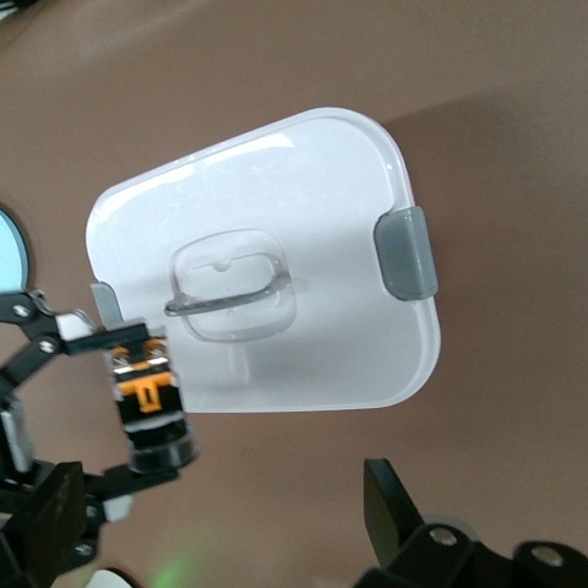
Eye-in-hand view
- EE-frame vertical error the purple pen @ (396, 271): Not in view
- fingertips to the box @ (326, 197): Right 6.6 centimetres; up 11.0 centimetres; forward 20.2 centimetres
